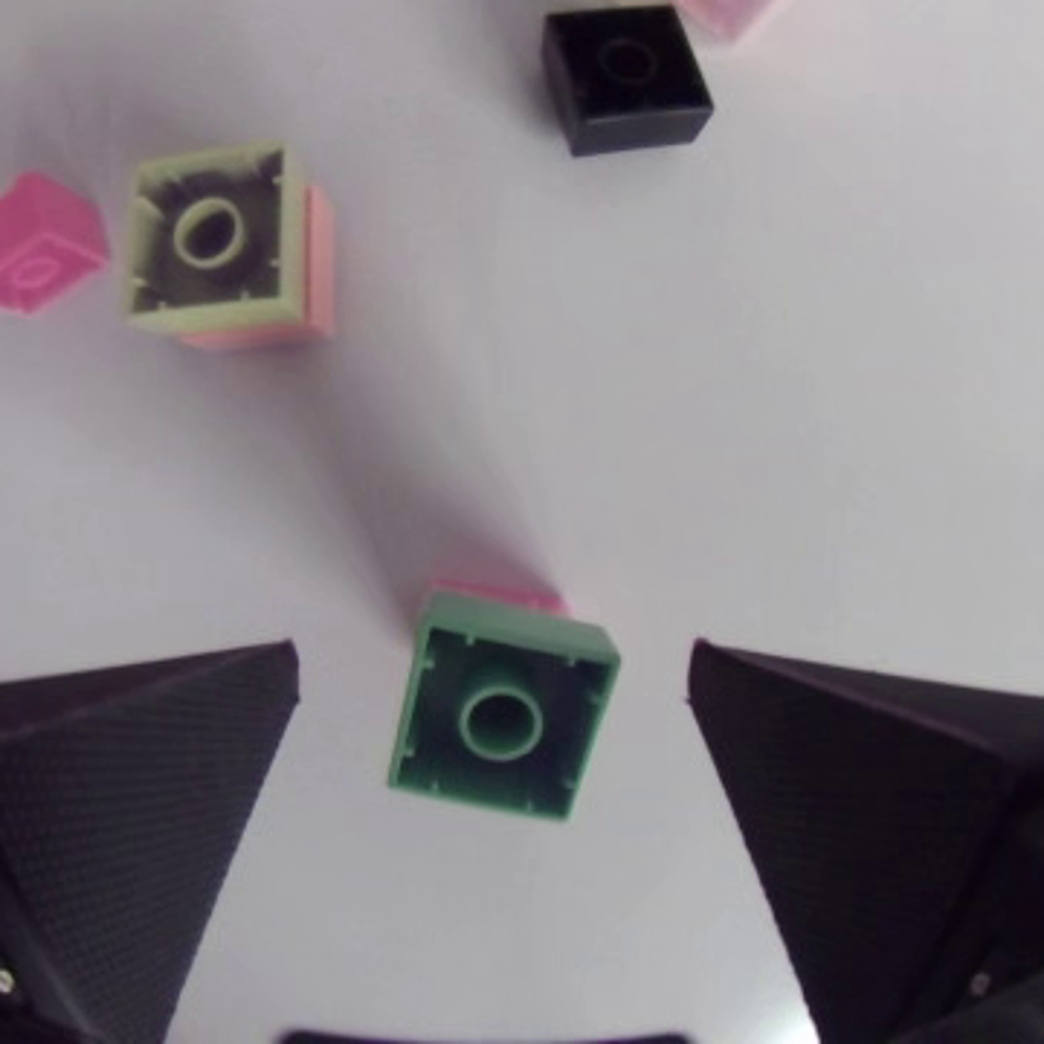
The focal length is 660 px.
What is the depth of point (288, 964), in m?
0.161
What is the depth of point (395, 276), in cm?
14.8
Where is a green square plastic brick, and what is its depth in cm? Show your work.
Location: (511, 665)
Opposite edges: (411, 686), (595, 727)
Size in the image = sqrt((595 - 411)^2 + (727 - 686)^2) = 189 px
Actual size: about 3.1 cm
Distance = focal length * actual size / size in the image = 660 * 3.1 / 189 = 10.8 cm
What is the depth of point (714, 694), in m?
0.095
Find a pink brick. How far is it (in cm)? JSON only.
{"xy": [27, 245], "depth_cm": 11.7}
